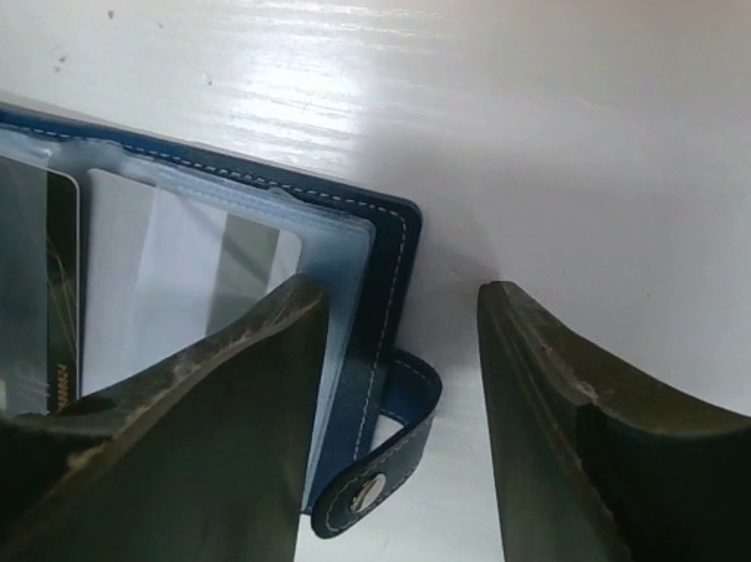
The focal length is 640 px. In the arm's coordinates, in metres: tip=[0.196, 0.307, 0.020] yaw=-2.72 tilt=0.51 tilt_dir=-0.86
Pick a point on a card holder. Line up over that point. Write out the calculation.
Card holder: at (348, 230)
Spot straight below the gripper: (401, 285)
Error right in the picture ≈ -0.013 m
Error up in the picture ≈ 0.013 m
Picture right, in the arm's axes = (cos(yaw), sin(yaw)) = (cos(-2.72), sin(-2.72)) = (-0.912, -0.409)
Picture up, in the arm's axes = (-sin(yaw), cos(yaw)) = (0.409, -0.912)
Move = error right · picture right + error up · picture up = -0.013 · (-0.912, -0.409) + 0.013 · (0.409, -0.912) = (0.017, -0.007) m
Goal = tip + move = (0.196, 0.307) + (0.017, -0.007) = (0.213, 0.300) m
Distance to move = √(0.017² + (-0.007)²) = 0.018 m
Lined up before the move (within 0.02 m)? 0.018 < 0.02, so yes
